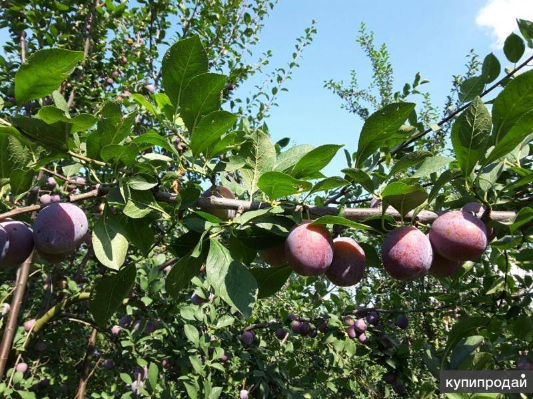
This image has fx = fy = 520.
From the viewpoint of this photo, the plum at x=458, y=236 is 36.6 centimeters away.
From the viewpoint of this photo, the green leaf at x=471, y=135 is 37.7 centimeters away.
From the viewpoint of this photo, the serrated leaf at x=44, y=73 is 34.0 centimeters away.
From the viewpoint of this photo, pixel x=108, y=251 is 38.9 centimeters away.
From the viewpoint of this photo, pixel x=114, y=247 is 39.1 centimeters away.
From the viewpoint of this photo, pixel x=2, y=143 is 38.5 centimeters away.
